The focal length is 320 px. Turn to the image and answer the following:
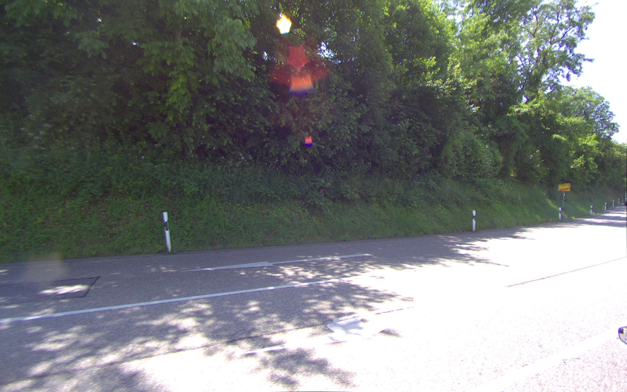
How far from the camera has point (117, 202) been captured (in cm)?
978

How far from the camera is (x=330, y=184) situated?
47.1ft

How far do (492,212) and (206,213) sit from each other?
17.0 metres

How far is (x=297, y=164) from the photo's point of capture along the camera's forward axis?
15103 mm

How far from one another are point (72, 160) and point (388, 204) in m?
12.3

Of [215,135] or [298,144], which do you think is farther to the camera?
[298,144]

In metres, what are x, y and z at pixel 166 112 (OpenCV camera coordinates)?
(-5.50, -3.03, 11.86)

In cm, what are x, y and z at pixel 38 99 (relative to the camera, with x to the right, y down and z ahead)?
(-867, -298, 1007)

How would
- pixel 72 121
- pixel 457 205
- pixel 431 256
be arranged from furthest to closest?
pixel 457 205 > pixel 72 121 > pixel 431 256

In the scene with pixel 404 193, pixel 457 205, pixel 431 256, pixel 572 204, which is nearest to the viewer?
pixel 431 256

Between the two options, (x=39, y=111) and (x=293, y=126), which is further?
(x=293, y=126)

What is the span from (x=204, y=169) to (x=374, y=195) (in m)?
7.93

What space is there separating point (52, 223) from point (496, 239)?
1377 cm

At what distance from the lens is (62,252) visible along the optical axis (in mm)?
7360

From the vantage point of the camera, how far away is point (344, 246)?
9.14 m

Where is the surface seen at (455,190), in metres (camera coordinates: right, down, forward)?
(8.70, -0.49, 19.99)

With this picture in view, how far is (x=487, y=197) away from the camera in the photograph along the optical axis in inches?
839

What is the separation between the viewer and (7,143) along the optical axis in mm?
9217

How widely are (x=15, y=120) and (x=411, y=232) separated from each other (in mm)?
14386

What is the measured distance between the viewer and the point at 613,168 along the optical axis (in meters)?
73.1

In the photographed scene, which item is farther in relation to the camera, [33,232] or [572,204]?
[572,204]

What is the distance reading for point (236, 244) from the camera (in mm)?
8902

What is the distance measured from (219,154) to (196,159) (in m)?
1.11
